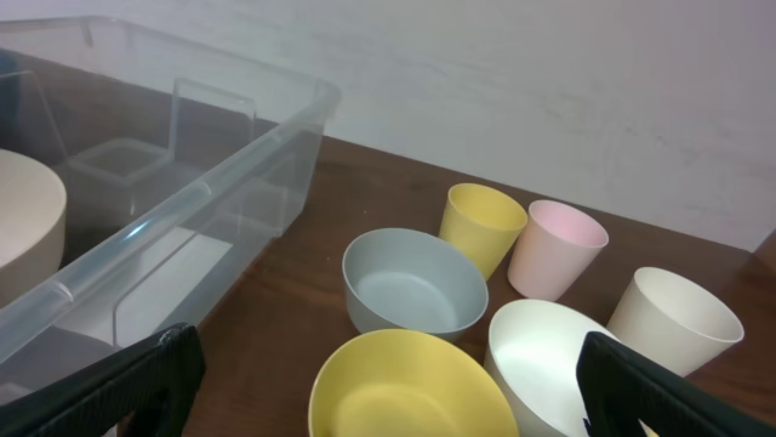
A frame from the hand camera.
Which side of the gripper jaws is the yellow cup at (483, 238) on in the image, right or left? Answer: right
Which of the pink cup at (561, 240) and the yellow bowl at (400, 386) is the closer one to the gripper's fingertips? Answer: the yellow bowl
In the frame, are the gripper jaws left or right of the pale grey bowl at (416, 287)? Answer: left
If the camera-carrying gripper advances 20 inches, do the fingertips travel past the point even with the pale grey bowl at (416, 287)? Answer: yes
